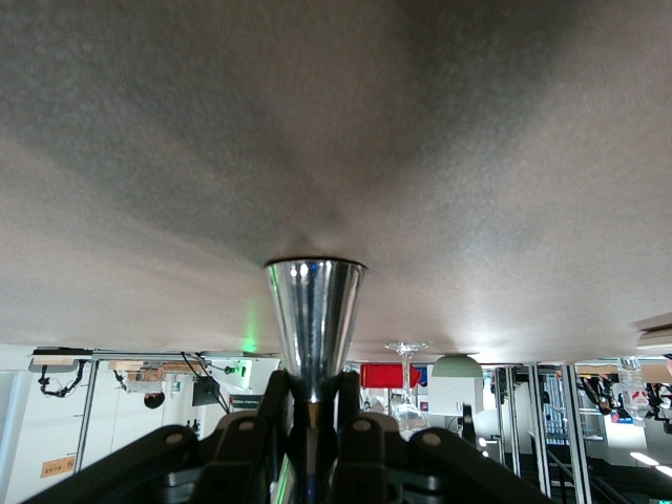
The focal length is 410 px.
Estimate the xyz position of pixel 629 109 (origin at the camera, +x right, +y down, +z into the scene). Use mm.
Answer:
(42, -21, 59)

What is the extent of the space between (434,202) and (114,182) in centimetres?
6.8

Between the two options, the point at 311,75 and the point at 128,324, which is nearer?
the point at 311,75

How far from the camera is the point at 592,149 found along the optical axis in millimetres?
69

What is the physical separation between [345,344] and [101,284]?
0.120m

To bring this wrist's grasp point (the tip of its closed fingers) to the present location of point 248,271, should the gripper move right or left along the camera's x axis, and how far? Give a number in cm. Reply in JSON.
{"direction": "left", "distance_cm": 2.5}

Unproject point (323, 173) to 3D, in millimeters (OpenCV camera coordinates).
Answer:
(-3, -16, 80)

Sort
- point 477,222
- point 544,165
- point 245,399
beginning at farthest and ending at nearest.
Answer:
point 245,399
point 477,222
point 544,165

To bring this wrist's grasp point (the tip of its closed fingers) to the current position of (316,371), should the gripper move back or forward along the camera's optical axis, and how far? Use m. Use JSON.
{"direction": "back", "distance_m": 0.025}

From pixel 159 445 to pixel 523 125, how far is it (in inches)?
4.42

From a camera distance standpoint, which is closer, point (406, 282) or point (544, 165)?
point (544, 165)

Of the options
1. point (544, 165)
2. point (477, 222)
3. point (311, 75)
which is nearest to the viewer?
point (311, 75)

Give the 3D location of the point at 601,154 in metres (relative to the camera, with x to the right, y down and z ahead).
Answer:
(0.046, -0.018, 0.071)

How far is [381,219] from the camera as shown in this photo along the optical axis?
104 mm

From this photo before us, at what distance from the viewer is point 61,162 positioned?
76 mm

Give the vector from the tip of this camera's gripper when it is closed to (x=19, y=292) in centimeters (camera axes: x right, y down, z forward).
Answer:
(-15.7, -4.3, 4.6)

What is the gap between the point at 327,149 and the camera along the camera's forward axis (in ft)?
0.235

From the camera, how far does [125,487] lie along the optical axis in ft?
0.303

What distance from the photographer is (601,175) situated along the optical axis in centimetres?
7.8

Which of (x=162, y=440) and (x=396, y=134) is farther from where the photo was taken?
(x=162, y=440)

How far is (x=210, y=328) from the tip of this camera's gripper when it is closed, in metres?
0.257

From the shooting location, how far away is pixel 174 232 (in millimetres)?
114

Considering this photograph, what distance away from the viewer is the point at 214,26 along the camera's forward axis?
47 mm

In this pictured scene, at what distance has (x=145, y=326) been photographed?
37.9 centimetres

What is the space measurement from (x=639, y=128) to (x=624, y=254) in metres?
0.083

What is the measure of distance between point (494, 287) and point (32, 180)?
0.169m
